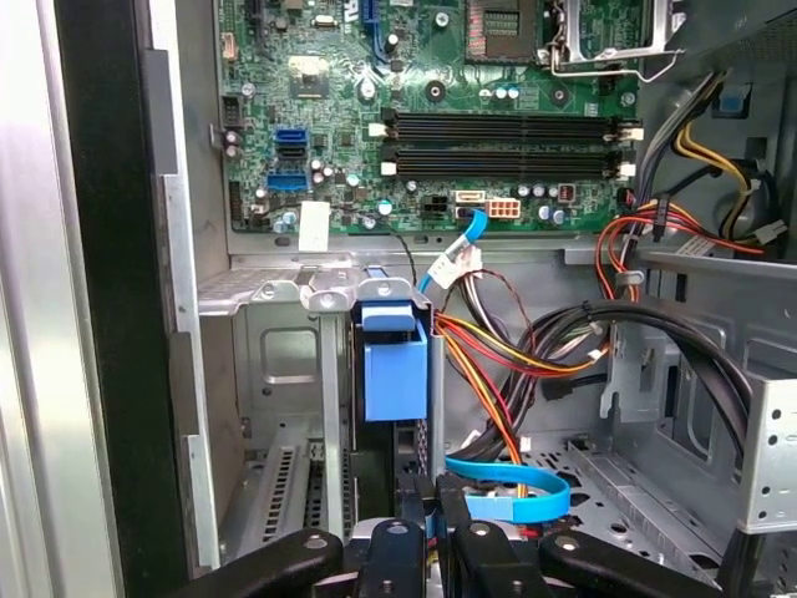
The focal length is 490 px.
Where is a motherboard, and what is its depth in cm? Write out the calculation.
Position in the image: (405, 112)
Edges: (222, 117), (633, 117)
Span in pixels = 633 - 222 = 411 px
Real span ≈ 24.1 cm
Depth = focal length · real span / span in pixels = 490 · 24.1 / 411 = 28.7 cm
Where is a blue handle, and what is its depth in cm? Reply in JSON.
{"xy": [546, 507], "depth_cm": 16.2}
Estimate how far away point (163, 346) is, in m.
0.14
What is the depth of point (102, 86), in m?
0.12
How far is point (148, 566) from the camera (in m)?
0.15
